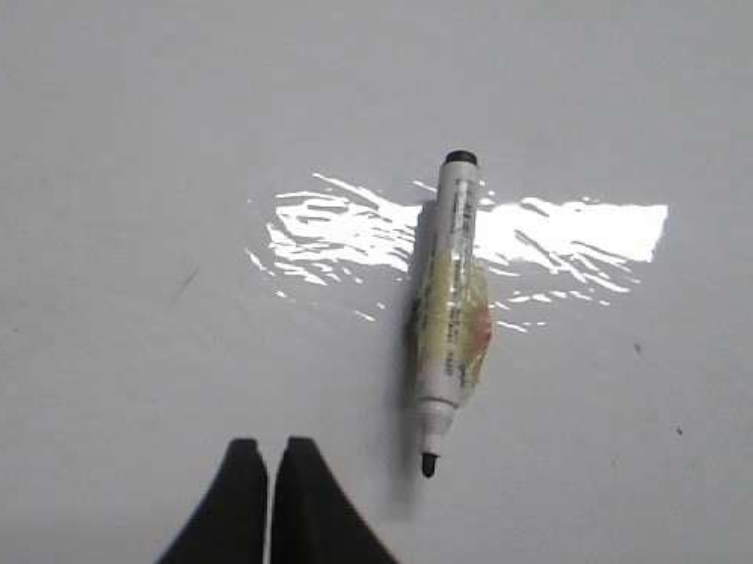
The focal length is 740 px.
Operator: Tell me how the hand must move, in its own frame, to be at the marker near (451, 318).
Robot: Right: 68 mm, down: 37 mm, forward: 153 mm
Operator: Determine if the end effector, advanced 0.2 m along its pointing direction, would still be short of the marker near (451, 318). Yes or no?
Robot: No
